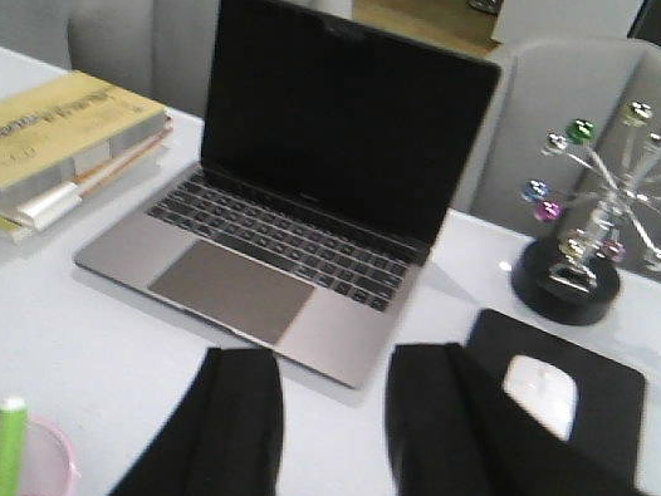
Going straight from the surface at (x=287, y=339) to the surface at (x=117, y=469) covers 170 millimetres.
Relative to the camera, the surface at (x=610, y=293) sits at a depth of 629 millimetres.
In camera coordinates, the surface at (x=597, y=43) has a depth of 819 millimetres.
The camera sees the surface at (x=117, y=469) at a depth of 451 millimetres.
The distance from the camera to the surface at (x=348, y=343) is 559 millimetres.
